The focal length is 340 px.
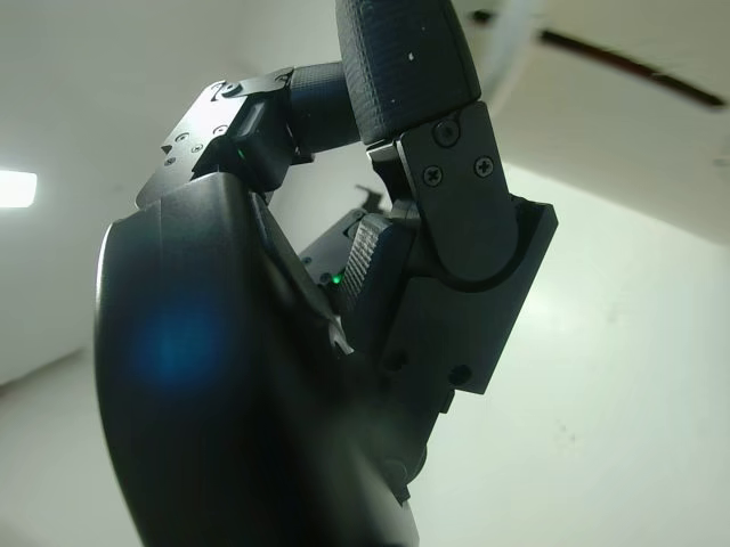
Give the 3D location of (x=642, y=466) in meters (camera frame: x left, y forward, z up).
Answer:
(-0.126, 0.145, -0.089)

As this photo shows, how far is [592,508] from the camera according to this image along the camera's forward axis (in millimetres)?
163

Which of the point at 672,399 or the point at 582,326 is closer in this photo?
the point at 672,399

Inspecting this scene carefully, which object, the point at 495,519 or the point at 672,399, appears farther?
the point at 495,519

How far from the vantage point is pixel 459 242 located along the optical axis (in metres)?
0.072

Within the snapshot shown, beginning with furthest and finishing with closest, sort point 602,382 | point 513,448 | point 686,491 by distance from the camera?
1. point 513,448
2. point 602,382
3. point 686,491

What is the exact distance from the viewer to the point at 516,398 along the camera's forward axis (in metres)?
0.268

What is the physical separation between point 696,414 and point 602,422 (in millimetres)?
52

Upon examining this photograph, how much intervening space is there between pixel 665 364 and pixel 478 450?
0.629 ft

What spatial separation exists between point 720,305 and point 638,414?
6.0 centimetres

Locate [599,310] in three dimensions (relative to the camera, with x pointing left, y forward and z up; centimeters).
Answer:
(-15.2, 21.1, -2.9)

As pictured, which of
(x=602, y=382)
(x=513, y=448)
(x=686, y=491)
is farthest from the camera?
(x=513, y=448)

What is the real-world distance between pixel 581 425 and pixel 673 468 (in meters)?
0.061

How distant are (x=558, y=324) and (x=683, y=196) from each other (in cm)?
15.8

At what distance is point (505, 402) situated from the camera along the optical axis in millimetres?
282

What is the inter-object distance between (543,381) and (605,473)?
81 millimetres

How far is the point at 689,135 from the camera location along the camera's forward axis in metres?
0.090

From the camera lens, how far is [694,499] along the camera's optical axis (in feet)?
0.387

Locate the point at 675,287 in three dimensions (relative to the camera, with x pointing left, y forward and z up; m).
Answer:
(-0.154, 0.161, -0.011)

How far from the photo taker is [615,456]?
0.162 metres

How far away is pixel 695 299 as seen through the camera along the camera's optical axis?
14.8 centimetres

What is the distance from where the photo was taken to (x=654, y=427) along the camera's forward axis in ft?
0.482
